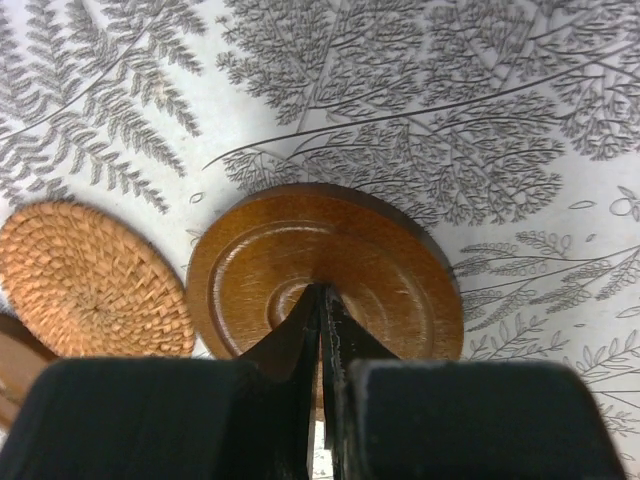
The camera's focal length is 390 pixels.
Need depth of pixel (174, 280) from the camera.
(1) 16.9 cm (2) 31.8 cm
(1) 16.9 cm
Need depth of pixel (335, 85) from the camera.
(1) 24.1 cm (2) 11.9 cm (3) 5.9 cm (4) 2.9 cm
(2) 11.9 cm
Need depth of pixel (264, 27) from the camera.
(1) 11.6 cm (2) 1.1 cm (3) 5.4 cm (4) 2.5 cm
(1) 11.6 cm
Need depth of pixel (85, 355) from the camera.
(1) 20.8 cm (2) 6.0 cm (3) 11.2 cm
(1) 20.8 cm
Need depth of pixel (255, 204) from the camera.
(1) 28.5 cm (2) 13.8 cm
(2) 13.8 cm
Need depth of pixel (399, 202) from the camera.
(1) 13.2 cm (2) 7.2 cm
(1) 13.2 cm
